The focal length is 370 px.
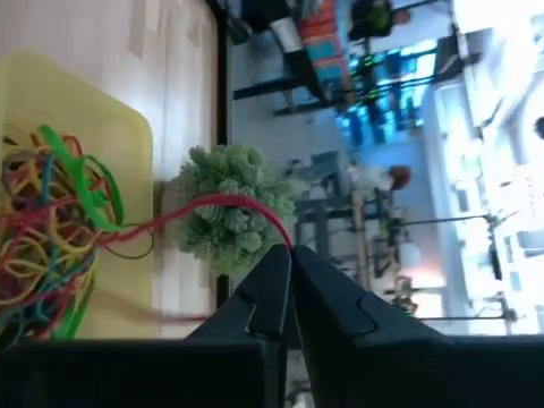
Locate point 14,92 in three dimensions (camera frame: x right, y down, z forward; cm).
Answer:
(-16.0, -6.9, 22.3)

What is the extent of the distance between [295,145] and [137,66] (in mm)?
3489

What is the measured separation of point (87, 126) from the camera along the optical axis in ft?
0.907

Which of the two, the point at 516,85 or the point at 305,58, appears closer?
the point at 305,58

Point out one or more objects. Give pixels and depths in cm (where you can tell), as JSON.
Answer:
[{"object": "bin", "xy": [112, 231], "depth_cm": 25.8}, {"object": "red rubber band", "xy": [221, 200]}]

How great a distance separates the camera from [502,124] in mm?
3690

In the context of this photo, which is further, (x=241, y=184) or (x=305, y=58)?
(x=305, y=58)

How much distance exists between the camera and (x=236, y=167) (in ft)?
1.196

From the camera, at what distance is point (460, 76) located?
3.788 metres

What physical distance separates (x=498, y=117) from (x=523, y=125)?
0.763 feet

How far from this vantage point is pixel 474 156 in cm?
371.4

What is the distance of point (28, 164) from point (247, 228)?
0.607ft

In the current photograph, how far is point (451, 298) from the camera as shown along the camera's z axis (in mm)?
3549

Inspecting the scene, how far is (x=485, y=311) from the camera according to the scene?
3.483 metres

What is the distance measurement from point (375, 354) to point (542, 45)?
4.548 m

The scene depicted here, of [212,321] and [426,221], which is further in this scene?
[426,221]

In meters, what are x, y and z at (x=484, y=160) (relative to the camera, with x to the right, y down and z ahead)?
(2.106, -0.432, 3.692)

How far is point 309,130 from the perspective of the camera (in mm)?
3984
